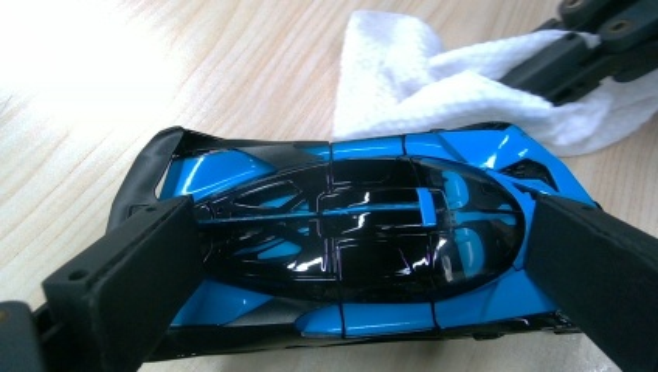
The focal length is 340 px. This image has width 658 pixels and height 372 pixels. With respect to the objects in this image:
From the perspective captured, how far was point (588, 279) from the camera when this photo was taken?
0.066 meters

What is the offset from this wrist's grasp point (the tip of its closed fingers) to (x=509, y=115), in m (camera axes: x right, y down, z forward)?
(0.053, -0.032, 0.003)

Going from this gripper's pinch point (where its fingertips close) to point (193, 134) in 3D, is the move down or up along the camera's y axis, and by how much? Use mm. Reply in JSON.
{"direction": "up", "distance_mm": 24}

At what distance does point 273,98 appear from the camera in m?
0.157

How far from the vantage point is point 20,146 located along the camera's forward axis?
151 millimetres

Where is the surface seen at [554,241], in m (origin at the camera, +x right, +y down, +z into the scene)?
(0.050, 0.012, 0.074)

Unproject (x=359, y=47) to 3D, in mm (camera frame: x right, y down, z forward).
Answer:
(14, -64, 155)

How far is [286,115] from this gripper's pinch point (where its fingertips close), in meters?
0.062

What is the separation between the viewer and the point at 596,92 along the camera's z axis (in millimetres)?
123

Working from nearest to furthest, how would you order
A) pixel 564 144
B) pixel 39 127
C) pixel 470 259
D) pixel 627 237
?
pixel 627 237 → pixel 470 259 → pixel 564 144 → pixel 39 127

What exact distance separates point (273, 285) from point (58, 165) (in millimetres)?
124

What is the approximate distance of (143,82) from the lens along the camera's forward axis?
6.49 inches

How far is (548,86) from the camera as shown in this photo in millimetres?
112

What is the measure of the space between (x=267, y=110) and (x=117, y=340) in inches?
4.55

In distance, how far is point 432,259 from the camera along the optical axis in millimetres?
81

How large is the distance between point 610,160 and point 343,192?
0.121 m

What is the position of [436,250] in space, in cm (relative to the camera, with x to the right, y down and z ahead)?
(2.6, 1.6, 8.2)

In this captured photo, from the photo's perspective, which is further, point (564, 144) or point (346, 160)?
point (564, 144)

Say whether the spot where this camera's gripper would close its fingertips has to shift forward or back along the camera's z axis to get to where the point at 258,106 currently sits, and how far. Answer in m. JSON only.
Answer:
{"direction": "forward", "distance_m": 0.042}

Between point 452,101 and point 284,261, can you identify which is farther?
point 452,101

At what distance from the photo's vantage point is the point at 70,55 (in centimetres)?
17.6

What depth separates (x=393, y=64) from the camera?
14.5 cm

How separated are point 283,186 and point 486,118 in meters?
0.077

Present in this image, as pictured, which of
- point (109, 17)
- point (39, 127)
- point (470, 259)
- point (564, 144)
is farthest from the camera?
point (109, 17)

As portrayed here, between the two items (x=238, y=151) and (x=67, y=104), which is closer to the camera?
(x=238, y=151)

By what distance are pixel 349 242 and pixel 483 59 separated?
3.38 inches

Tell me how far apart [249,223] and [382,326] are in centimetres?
4.2
